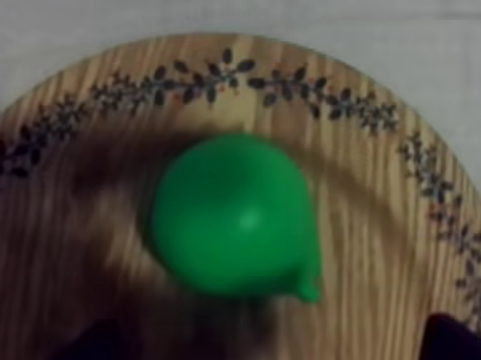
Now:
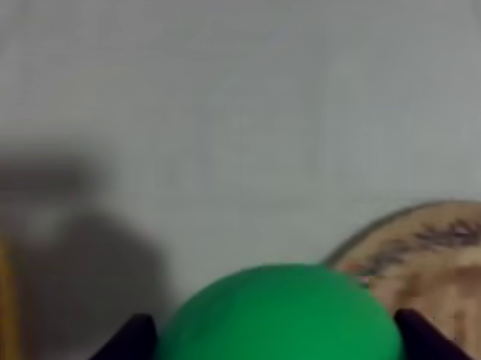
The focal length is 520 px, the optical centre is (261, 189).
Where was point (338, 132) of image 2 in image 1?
out of view
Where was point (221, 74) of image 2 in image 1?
out of view
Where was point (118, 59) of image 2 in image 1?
out of view
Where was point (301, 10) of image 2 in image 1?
out of view
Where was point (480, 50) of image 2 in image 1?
out of view
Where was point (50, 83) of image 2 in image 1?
out of view
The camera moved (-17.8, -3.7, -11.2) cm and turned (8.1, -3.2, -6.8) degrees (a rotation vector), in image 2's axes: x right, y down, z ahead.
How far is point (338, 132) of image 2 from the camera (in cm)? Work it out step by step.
Match in image 1: out of view, so can't triangulate
Depth ≈ 37.4 cm
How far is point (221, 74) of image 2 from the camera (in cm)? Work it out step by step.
Match in image 1: out of view, so can't triangulate
Depth ≈ 37.3 cm
